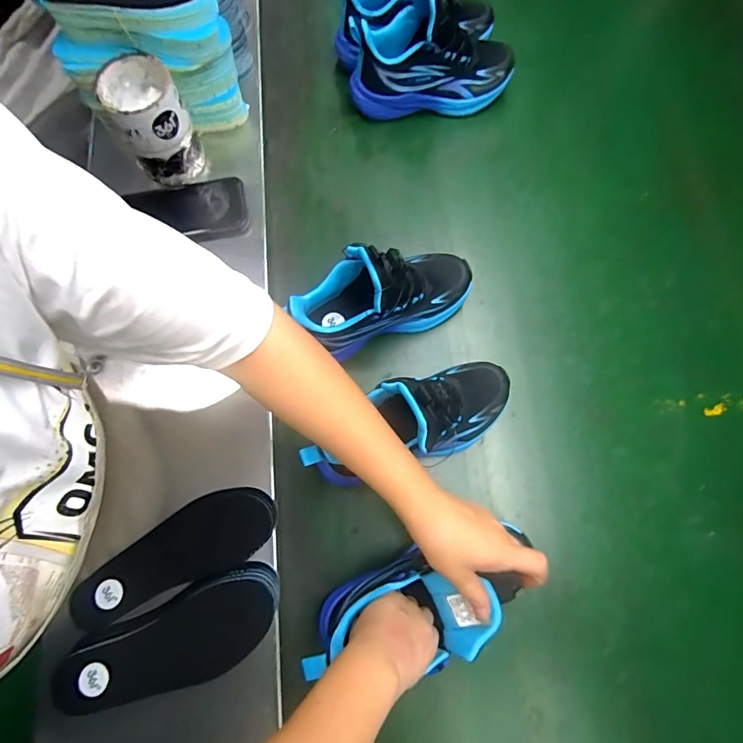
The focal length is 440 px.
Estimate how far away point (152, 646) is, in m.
0.411
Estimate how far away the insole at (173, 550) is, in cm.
45.4
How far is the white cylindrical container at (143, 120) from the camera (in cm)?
53.4
